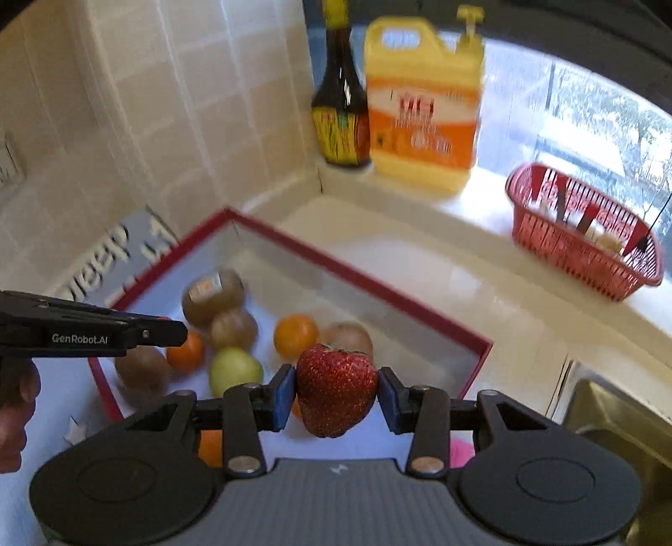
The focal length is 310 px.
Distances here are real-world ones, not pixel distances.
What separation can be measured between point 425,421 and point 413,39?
38.4 centimetres

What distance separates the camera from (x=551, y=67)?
0.345 metres

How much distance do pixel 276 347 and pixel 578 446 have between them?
23.8cm

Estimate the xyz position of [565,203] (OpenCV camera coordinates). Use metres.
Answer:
(0.254, -0.104, 0.273)

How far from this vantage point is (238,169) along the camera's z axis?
0.374 metres

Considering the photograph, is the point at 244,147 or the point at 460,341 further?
the point at 244,147

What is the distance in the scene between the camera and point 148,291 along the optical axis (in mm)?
292

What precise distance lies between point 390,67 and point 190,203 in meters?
0.289

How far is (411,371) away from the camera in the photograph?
0.831ft

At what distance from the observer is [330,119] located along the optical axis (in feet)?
1.264

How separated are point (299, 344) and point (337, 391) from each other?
0.142 m

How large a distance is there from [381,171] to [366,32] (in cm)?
20.6

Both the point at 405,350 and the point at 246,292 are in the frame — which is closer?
the point at 405,350

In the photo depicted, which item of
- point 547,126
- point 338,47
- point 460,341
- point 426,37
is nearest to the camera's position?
point 460,341

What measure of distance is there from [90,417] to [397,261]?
0.412 m

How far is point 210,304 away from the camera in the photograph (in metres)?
0.271

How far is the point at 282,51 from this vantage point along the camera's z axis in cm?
31.4

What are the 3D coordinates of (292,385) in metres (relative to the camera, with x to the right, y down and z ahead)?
(-0.019, 0.036, 0.123)

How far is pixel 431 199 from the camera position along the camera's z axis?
15.30 inches

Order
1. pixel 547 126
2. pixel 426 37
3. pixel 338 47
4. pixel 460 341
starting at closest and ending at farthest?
pixel 460 341, pixel 426 37, pixel 338 47, pixel 547 126

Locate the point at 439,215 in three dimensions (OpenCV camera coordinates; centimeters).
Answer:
(12.8, -10.4, 37.9)

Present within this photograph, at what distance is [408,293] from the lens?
0.349 metres
